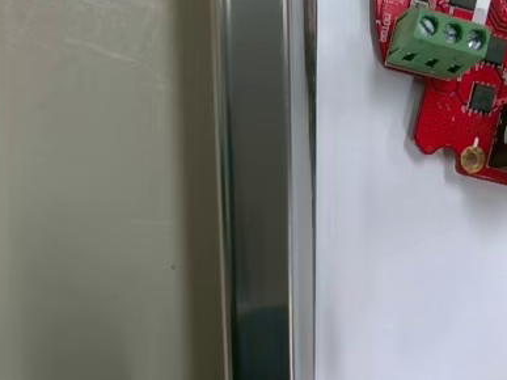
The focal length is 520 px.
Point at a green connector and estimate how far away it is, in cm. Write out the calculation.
Position in the image: (422, 41)
Endpoints: (393, 33), (484, 57)
Apparent size = √((484 − 393)² + (57 − 33)²) = 94 px
Real size ≈ 1.9 cm
Depth = focal length × real size ÷ apparent size = 520 × 1.9 ÷ 94 = 10.5 cm
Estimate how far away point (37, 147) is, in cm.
10.0
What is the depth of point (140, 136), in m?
0.105
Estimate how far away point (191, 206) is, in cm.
10.9
